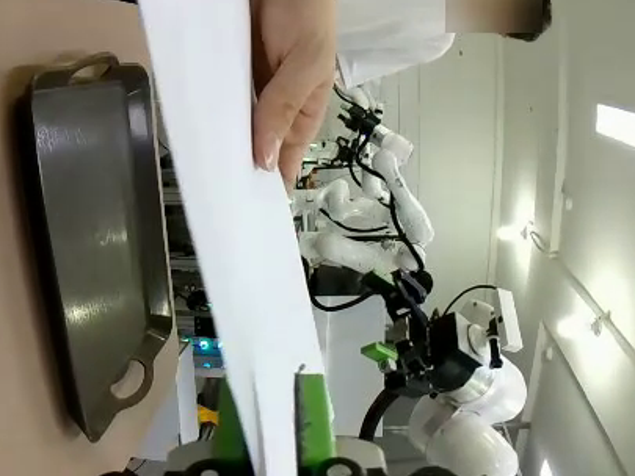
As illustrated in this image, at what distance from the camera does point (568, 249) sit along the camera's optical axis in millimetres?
3833

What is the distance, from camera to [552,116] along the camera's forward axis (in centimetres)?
402.1

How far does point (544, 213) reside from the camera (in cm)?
433.0

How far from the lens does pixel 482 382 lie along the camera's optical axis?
712 mm

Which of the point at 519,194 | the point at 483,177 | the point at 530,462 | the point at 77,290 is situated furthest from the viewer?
the point at 483,177

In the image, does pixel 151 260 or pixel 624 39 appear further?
pixel 624 39

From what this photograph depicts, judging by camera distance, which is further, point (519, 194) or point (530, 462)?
point (519, 194)

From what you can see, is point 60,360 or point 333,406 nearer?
point 60,360

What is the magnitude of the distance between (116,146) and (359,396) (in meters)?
2.057

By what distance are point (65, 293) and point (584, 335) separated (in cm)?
361.5

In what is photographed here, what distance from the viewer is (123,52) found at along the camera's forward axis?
26.89 inches

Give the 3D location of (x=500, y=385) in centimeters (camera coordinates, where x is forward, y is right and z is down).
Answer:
(72.7, 25.2, 20.0)

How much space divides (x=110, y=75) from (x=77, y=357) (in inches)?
12.93

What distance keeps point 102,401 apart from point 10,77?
38.1cm

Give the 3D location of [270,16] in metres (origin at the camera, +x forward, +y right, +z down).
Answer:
(0.261, -0.021, -0.108)

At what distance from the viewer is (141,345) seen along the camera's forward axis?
742 millimetres

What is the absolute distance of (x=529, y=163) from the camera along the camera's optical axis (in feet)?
15.349

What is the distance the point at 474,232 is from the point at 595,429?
2825 millimetres

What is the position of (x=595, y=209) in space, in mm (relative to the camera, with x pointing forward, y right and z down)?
(3337, 1784, -180)

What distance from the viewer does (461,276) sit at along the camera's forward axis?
578.9cm

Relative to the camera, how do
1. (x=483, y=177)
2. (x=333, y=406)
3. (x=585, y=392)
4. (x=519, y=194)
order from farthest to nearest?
(x=483, y=177) → (x=519, y=194) → (x=585, y=392) → (x=333, y=406)

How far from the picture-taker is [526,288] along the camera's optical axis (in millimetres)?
4818

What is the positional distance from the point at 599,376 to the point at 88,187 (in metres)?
3.390
